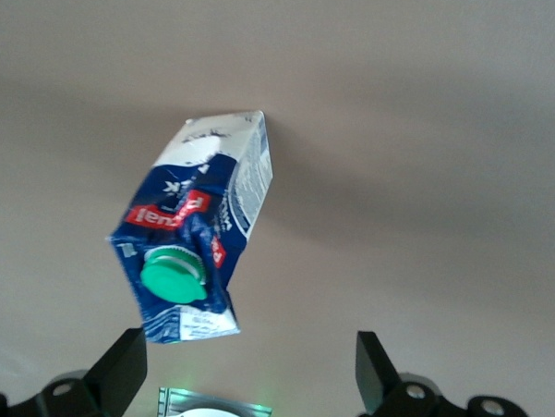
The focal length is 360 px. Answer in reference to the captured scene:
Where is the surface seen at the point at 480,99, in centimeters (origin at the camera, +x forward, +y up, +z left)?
(30.8, 9.5, -17.7)

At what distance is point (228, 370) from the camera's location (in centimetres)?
55.1

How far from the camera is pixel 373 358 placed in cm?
12.3

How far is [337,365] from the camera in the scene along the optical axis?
522 mm

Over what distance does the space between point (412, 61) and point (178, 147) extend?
0.667ft

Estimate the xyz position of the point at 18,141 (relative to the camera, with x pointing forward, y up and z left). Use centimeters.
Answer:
(36.5, 6.8, 26.7)

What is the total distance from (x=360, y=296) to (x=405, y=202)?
14.0cm

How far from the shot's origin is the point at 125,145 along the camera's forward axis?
35.9 centimetres

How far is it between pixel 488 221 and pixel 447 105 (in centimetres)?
14.0

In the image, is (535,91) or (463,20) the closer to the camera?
(463,20)

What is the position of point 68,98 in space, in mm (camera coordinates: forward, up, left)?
(336, 104, 198)

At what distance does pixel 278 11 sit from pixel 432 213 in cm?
24.5

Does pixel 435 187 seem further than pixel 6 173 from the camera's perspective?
No

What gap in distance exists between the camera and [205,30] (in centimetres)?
29.6

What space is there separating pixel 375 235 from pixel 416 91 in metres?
0.16

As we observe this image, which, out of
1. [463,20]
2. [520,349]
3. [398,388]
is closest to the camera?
[398,388]

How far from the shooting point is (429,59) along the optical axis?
0.29m

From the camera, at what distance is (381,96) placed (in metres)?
0.31

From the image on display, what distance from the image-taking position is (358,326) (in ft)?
1.55

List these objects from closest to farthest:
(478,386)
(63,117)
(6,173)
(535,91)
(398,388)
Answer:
(398,388)
(535,91)
(63,117)
(6,173)
(478,386)

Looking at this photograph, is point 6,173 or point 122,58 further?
point 6,173

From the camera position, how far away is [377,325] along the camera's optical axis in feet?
1.53

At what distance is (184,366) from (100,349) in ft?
0.43
